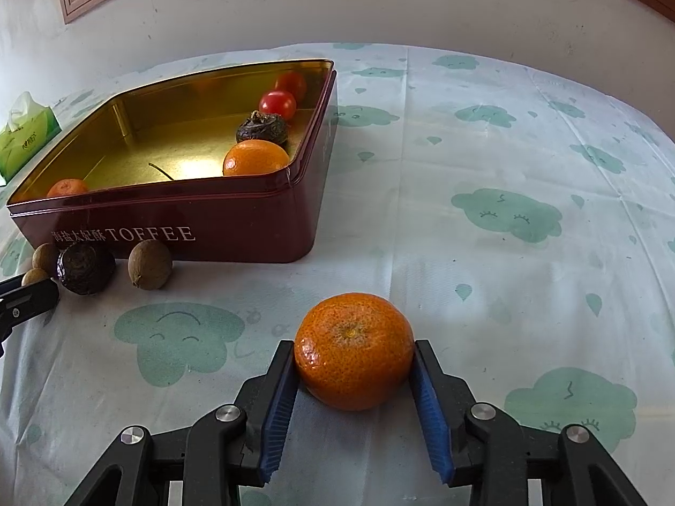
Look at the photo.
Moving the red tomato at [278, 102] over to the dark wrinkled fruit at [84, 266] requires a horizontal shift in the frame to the left.
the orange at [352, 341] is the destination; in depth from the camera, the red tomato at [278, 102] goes closer
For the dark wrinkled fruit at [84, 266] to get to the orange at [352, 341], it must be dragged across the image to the right.
